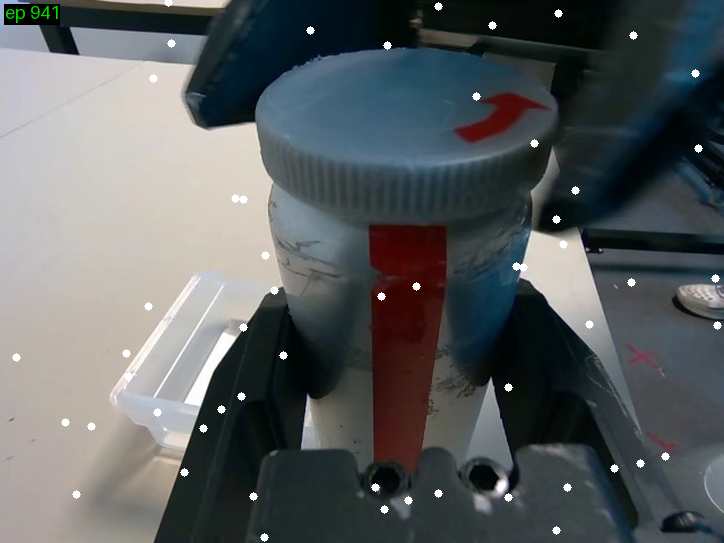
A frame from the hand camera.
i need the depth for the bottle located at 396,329 0.081 metres.
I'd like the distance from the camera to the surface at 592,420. 0.071 metres.
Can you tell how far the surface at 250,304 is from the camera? 0.281 metres.
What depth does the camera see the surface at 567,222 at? 0.070 metres.
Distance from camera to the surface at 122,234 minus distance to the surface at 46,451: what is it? 0.138 metres.
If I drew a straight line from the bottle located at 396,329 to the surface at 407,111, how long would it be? 0.038 metres.
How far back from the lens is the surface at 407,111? 0.073 metres.
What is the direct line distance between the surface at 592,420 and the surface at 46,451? 0.246 metres.
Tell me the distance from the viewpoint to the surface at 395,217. 0.066 metres.
